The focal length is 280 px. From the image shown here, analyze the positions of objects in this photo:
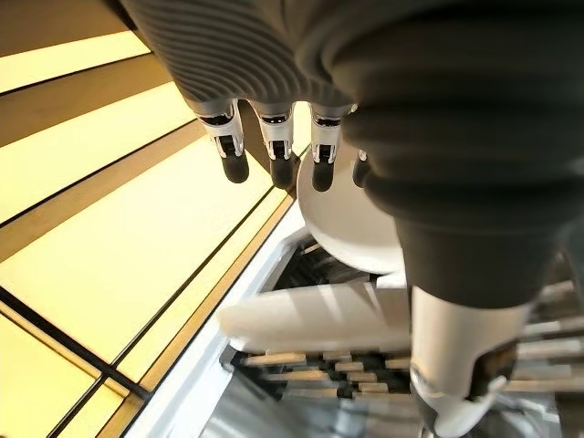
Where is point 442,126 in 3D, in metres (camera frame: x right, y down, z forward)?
(0.025, -0.019, 0.051)

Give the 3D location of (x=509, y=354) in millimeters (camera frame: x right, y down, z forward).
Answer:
(56, 31, 76)

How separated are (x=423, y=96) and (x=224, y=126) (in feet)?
0.344

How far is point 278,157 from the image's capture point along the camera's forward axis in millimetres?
172

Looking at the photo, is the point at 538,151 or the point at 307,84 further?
the point at 307,84

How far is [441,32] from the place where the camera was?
0.145 feet

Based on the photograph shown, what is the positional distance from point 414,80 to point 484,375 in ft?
0.264

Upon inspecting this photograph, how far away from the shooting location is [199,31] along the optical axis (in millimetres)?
69

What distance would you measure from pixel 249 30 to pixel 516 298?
0.085m

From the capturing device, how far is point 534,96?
0.154 feet

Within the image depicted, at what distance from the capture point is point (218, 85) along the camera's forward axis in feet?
0.295

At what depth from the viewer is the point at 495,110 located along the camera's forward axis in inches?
1.93

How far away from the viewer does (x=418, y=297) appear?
0.258 feet

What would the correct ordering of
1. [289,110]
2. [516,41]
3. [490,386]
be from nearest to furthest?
[516,41] < [490,386] < [289,110]

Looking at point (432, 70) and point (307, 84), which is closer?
point (432, 70)

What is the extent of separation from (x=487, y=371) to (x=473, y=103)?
0.071m

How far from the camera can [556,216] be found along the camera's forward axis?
0.174 ft

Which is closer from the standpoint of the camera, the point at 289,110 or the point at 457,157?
the point at 457,157

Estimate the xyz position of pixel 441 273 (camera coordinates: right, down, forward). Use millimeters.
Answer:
(34, 9, 68)

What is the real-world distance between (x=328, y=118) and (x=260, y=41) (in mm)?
76

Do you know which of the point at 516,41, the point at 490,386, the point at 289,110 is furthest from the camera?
the point at 289,110

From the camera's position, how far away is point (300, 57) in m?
0.061
